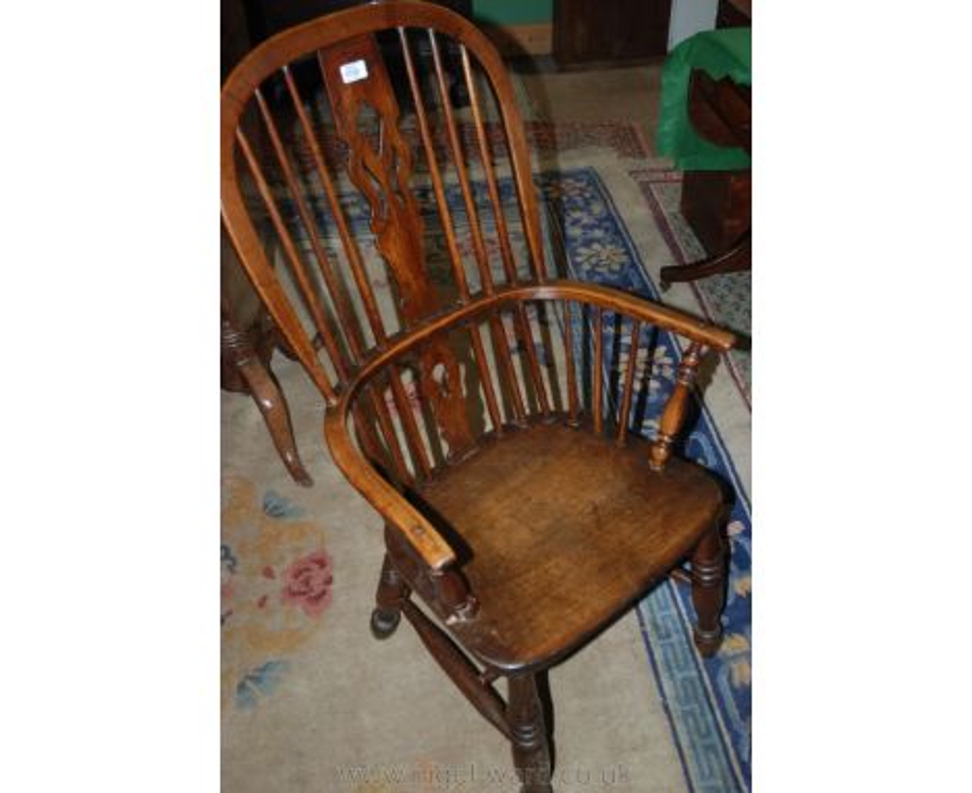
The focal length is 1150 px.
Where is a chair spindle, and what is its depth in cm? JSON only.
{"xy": [676, 407], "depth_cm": 171.7}
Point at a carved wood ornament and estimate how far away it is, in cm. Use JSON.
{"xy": [393, 219], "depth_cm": 171.9}
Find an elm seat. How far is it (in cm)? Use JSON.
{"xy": [563, 534], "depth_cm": 172.7}
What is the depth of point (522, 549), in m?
1.715
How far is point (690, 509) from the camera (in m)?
1.741
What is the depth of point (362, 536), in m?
2.324
